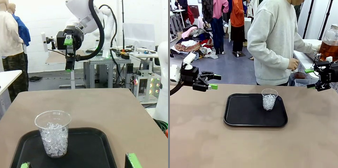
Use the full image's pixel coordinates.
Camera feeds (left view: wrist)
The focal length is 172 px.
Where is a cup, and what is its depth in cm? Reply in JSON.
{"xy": [53, 134], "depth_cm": 39.8}
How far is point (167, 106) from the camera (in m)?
0.731
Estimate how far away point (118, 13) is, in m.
3.305
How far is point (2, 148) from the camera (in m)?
0.487
